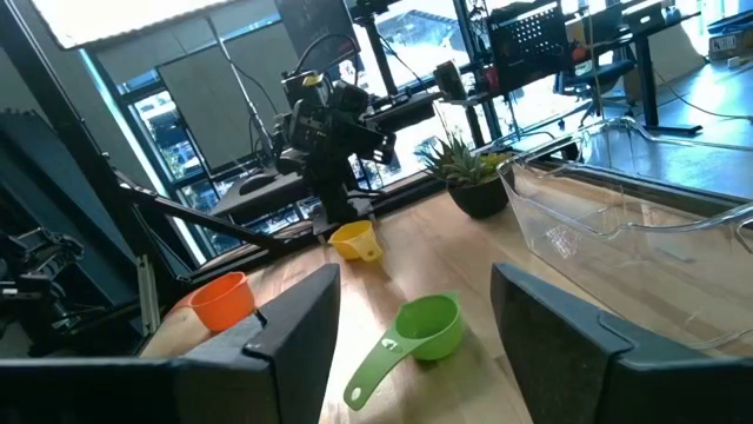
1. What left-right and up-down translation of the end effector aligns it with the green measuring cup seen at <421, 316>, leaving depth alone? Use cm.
2.7 cm right; 17.8 cm down
